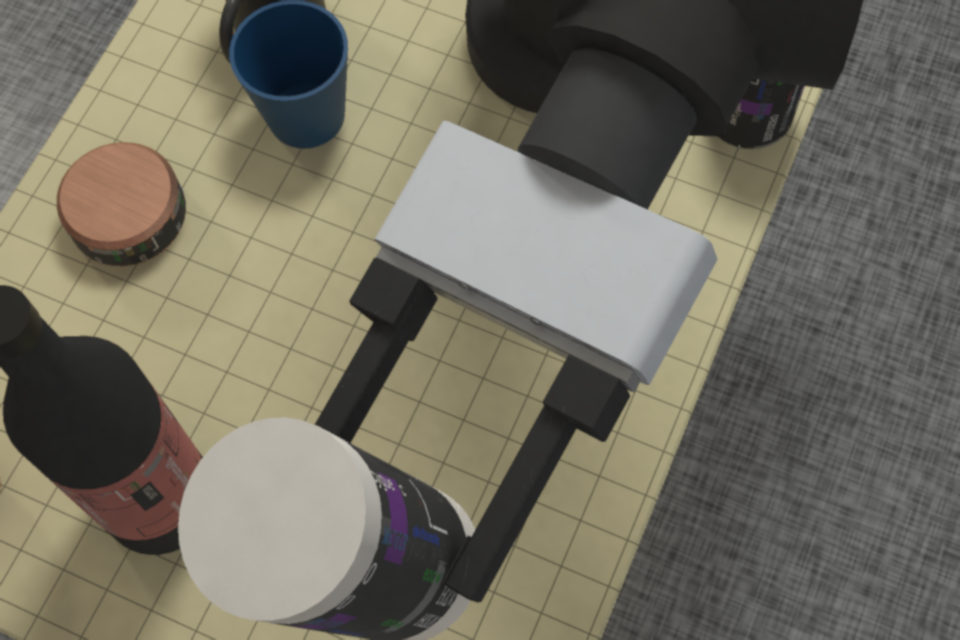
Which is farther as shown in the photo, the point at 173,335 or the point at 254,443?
the point at 173,335

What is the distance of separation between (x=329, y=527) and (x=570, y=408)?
118 mm

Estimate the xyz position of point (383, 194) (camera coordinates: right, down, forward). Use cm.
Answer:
(-6.9, -9.0, 97.8)

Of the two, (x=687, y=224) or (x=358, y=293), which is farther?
(x=687, y=224)

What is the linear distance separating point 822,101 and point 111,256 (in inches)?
44.14

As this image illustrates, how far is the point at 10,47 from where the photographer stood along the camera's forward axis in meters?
1.850

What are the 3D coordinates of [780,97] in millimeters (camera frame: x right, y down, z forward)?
(203, -151, 919)

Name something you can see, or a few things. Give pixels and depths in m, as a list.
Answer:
- can (121, 204): 0.941 m
- cup (294, 66): 0.996 m

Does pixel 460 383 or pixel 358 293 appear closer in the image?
pixel 358 293

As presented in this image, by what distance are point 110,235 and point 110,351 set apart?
236 mm

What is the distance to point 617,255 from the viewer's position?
1.729 ft

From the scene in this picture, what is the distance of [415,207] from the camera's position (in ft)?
1.828

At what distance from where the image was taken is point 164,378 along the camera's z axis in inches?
36.47

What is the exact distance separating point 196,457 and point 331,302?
0.160 metres

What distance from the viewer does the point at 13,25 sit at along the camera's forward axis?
186.5cm

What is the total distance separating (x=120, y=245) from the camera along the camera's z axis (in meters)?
0.931

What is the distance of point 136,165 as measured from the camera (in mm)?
953

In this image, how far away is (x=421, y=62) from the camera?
1022mm
